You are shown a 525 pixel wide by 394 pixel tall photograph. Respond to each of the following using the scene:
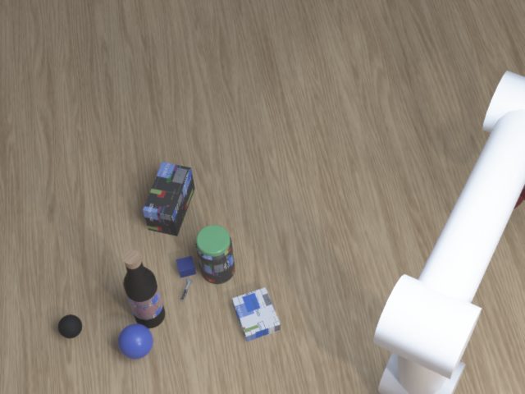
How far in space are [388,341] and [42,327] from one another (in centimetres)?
85.4

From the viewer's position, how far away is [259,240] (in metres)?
1.92

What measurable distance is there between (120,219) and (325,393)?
566 mm

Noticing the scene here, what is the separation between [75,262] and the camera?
1909 millimetres

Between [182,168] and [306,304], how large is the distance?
1.238 feet

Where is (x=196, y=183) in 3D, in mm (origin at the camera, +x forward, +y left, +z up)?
(2002, 141, 29)

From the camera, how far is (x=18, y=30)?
2.26 metres

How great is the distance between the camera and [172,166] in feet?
6.34

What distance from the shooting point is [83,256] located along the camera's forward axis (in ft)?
6.28

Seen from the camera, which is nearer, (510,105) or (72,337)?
(510,105)

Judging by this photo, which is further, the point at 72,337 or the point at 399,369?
the point at 72,337

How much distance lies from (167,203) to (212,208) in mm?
119

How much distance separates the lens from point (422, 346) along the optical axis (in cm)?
119.8

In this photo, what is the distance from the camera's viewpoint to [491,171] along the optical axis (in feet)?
4.42

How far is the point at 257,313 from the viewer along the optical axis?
179.8 centimetres

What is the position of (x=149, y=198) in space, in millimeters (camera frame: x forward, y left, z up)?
(1891, 227, -2)

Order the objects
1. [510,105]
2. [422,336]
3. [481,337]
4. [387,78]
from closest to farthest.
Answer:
1. [422,336]
2. [510,105]
3. [481,337]
4. [387,78]
